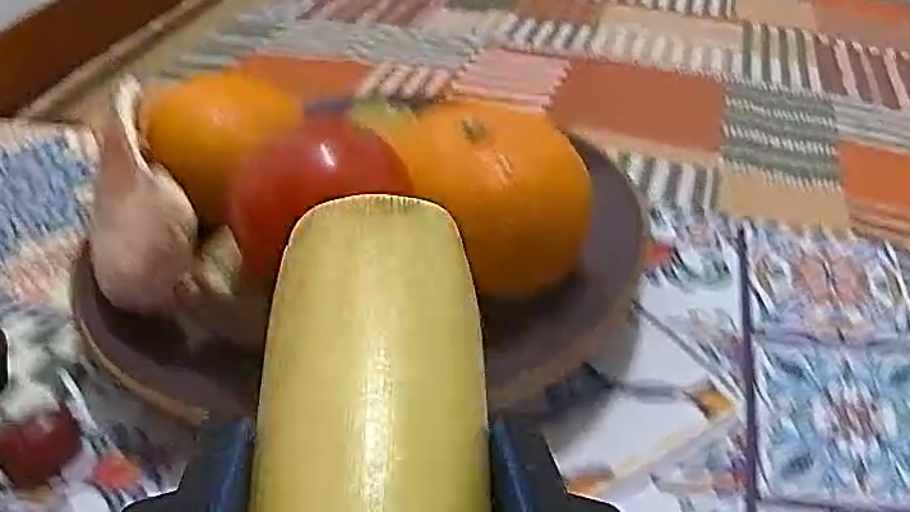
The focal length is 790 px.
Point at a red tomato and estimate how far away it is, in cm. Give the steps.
Position in the image: (324, 156)
Edge pixels: (233, 234), (380, 137)
Size in pixels = √((380 - 233)² + (234 - 137)²) = 176 px
Real size ≈ 4.5 cm
Distance = focal length × real size / size in pixels = 790 × 4.5 / 176 = 20.2 cm
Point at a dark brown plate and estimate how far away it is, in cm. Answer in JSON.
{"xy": [537, 341], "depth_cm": 22.1}
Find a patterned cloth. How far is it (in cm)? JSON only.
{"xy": [743, 98], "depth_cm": 77.5}
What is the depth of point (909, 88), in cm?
77.9
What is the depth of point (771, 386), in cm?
21.9
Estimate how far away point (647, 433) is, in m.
0.211
